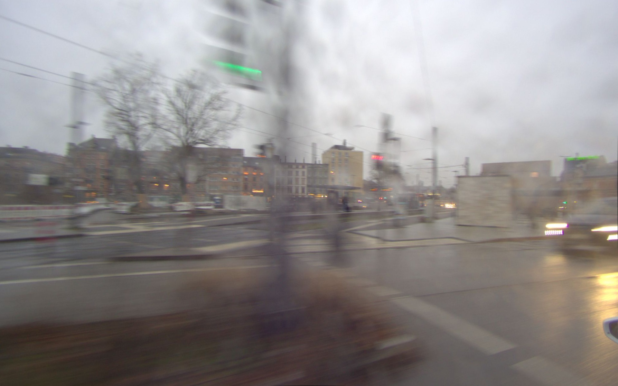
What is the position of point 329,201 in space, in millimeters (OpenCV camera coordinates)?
(1885, 596, 33680)

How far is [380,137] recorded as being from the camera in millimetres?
11677

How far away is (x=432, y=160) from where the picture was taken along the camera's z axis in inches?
994

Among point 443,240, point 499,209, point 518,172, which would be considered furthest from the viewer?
point 518,172

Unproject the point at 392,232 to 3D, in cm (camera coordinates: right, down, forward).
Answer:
(353, 154, 1381)

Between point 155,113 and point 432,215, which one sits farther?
point 432,215

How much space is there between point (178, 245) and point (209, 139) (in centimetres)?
4129

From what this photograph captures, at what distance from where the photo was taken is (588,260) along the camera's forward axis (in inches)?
376

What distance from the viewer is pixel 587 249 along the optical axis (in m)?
9.66

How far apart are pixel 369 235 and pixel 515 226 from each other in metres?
10.1

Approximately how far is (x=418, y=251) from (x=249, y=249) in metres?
5.02

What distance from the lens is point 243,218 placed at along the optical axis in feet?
67.4

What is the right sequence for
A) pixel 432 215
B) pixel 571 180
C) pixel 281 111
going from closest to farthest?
pixel 281 111 < pixel 571 180 < pixel 432 215

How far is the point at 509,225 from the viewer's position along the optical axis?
17496mm

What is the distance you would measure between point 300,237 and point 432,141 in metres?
24.7

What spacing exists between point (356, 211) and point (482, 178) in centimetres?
1768

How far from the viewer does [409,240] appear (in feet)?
38.7

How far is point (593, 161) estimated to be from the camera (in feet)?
28.7

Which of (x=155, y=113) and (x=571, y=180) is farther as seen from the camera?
(x=571, y=180)

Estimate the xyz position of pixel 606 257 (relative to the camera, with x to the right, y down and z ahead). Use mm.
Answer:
(7942, 1603, 8537)

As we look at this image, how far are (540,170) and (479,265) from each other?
39.2 m

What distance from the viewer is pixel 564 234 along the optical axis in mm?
10147

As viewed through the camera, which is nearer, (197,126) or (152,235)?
(152,235)
